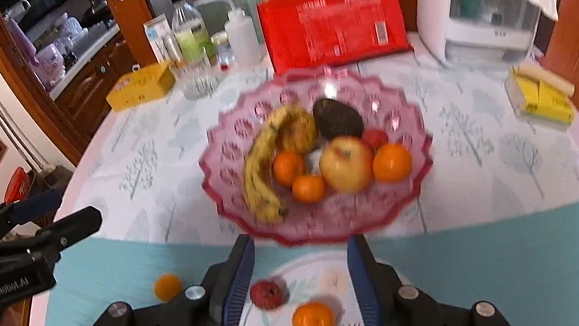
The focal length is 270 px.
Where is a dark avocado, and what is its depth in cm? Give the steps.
Pixel: (337, 119)
Opposite edges: (315, 120), (360, 116)
Apparent span = √((360 − 315)² + (120 − 116)²) = 45 px
Actual span ≈ 5.8 cm
Distance from the camera = focal length × actual span / apparent span = 270 × 5.8 / 45 = 34.8 cm
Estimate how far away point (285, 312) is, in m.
0.256
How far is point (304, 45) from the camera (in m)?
0.442
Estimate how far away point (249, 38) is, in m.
0.510
